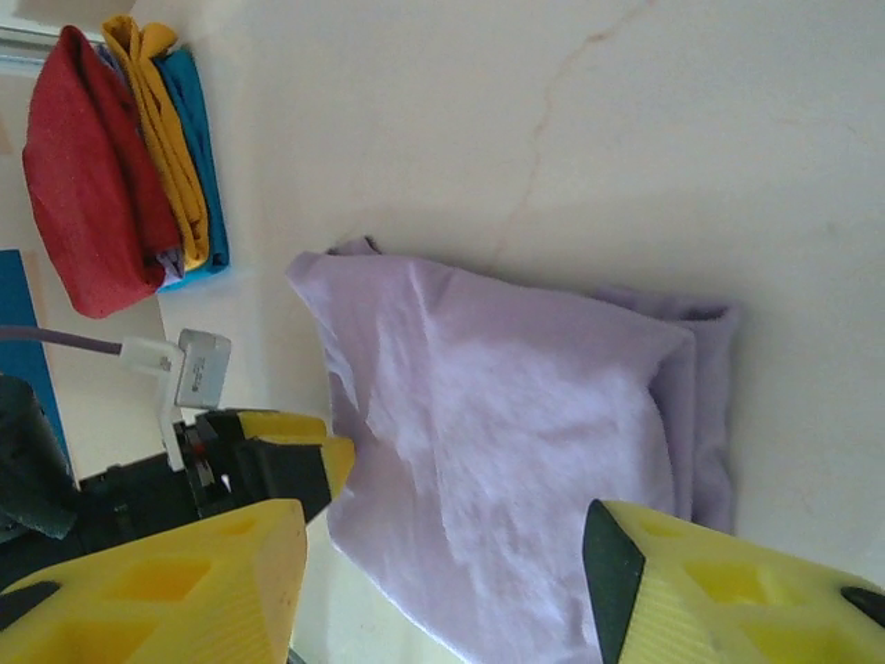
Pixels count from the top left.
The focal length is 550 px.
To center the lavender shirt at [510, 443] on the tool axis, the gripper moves 2.7 centimeters to the right and 7.1 centimeters down.
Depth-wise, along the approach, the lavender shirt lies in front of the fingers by 11.3 centimeters.
